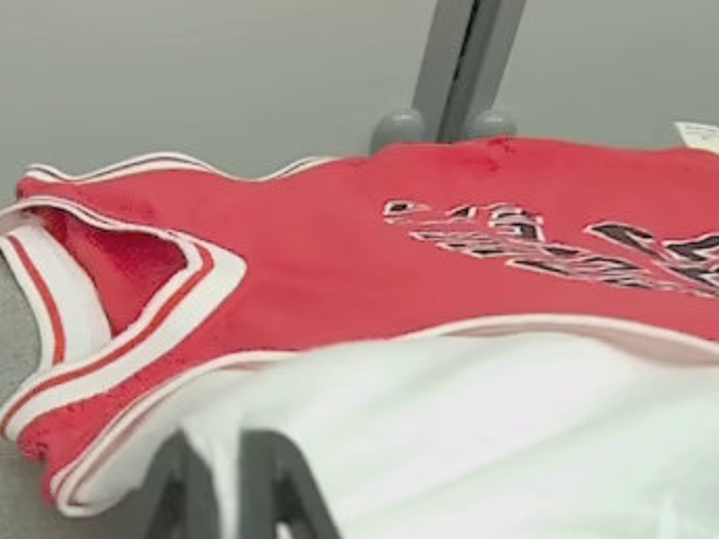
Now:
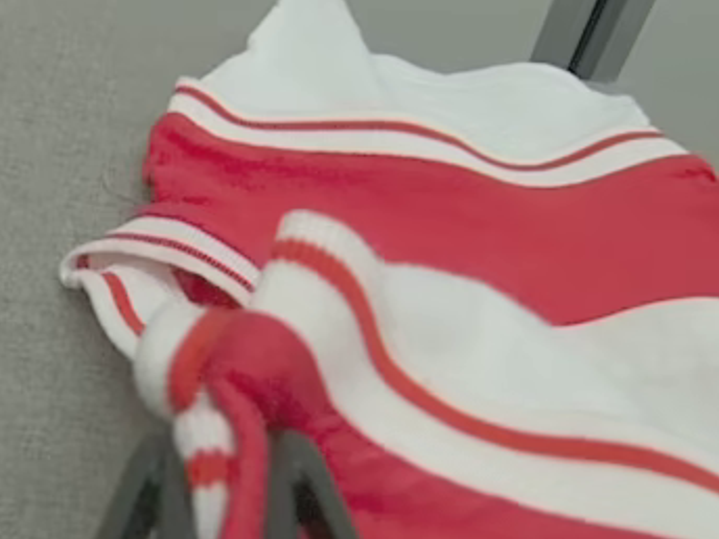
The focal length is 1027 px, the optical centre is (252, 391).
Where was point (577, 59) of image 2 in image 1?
[455, 93]
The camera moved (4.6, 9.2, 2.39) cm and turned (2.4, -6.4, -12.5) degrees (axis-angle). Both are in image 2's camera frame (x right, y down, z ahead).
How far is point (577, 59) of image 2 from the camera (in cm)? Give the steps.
Same point in image 1: (455, 93)
Lens distortion: small
Without the rotation = (455, 93) rotated by (-2.4, 6.4, 12.5) degrees = (631, 195)
Disparity in y = 195 - 59 = 136 px
Pixels from centre = 195 - 391 = -196 px
Depth = (focal length · move down - pixels from centre · move ahead) / disparity = (1027 · 9.2 - (-196) · 2.39) / 136 = (9448.4 - (-468.44)) / 136 = 9916.84 / 136 = 72.9 cm
